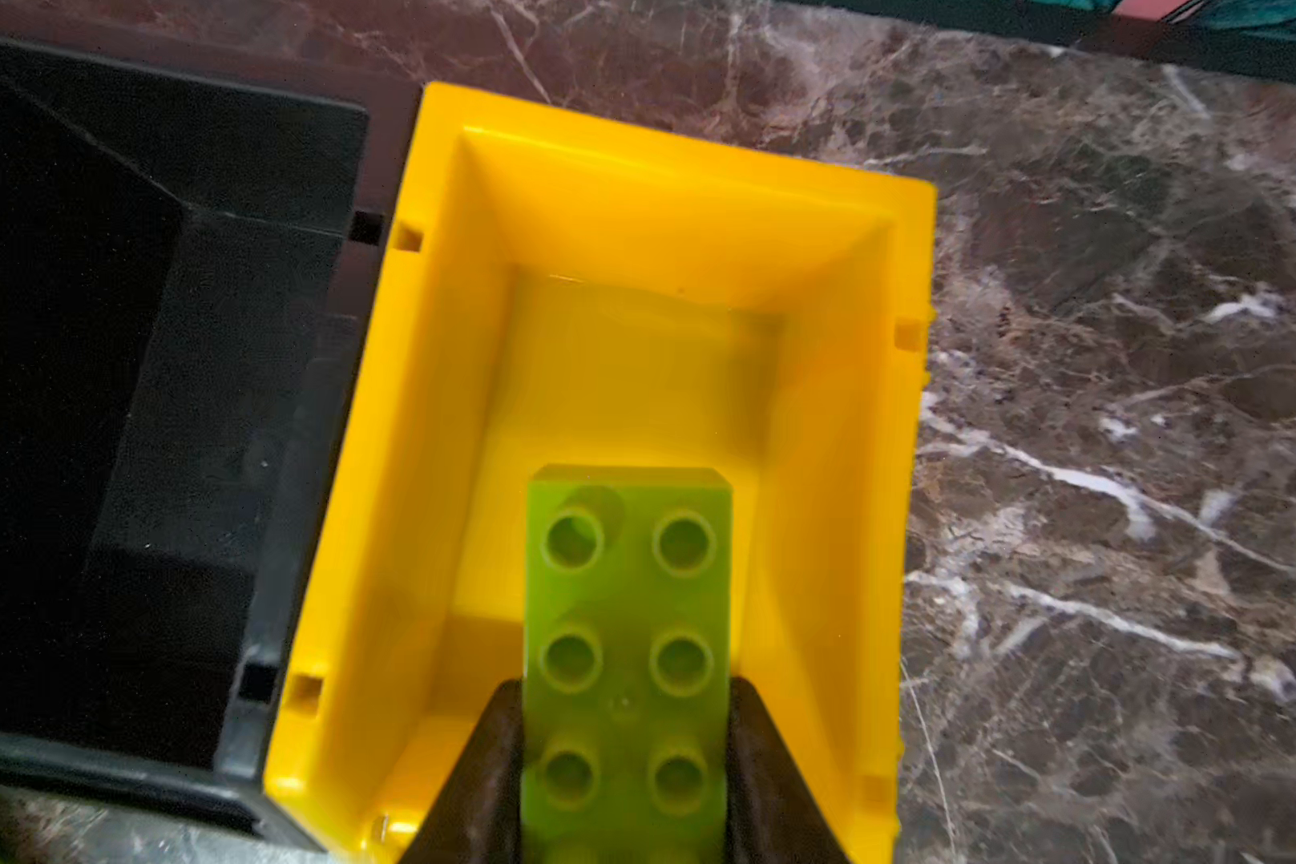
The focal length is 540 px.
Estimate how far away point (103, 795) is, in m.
0.140
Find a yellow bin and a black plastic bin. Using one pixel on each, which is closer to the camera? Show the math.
Yellow bin: at (648, 297), depth ≈ 19.3 cm
Black plastic bin: at (119, 254), depth ≈ 17.1 cm
Compare the depths: 17.1 < 19.3
Closer to the camera: black plastic bin
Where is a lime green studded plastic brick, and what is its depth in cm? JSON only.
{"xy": [626, 685], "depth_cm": 7.8}
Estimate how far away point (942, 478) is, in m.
0.193
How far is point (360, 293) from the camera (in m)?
0.116
